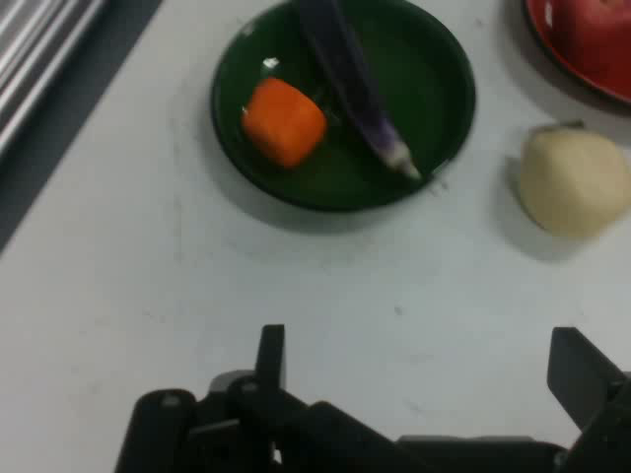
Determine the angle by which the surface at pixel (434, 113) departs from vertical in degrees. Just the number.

67

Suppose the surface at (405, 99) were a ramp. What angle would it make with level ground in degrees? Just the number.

3

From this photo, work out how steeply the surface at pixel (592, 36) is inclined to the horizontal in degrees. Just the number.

42

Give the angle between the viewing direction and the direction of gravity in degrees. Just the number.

24

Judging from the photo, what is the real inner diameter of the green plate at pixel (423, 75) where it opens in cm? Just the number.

21.0

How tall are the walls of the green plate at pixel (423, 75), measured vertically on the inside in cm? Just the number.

2.9

